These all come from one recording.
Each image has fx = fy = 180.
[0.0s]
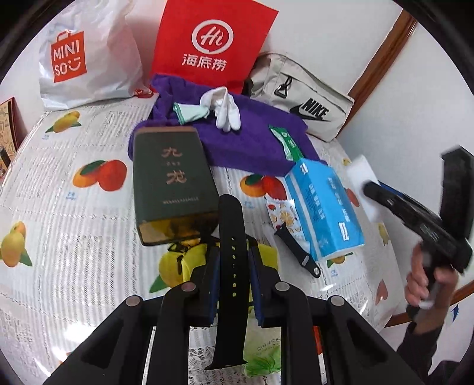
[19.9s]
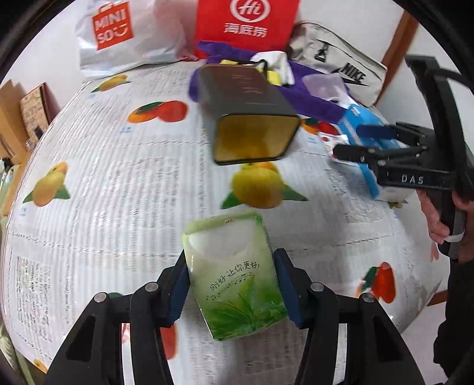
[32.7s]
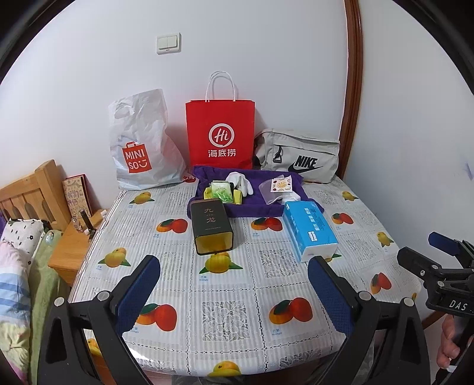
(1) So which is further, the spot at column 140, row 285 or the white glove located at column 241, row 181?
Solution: The white glove located at column 241, row 181
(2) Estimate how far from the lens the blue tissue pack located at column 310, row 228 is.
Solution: 37.9 centimetres
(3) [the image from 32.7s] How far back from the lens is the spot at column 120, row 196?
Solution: 54.7 centimetres
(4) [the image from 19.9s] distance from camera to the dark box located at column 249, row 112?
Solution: 12.8 centimetres
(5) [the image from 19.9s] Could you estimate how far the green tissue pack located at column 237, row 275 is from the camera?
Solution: 9.6 centimetres
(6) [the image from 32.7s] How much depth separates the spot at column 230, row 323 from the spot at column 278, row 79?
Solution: 31.8 centimetres
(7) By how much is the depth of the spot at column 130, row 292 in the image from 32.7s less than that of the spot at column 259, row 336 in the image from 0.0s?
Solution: 6.9 centimetres
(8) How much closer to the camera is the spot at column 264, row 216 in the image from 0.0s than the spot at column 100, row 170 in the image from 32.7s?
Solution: 41.3 centimetres
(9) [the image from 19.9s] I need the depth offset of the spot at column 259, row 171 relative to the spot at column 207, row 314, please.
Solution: 9.5 centimetres
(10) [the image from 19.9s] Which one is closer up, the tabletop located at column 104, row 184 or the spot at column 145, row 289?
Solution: The spot at column 145, row 289
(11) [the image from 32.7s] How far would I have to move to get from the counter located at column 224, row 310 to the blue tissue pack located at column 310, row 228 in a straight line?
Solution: 24.8 centimetres
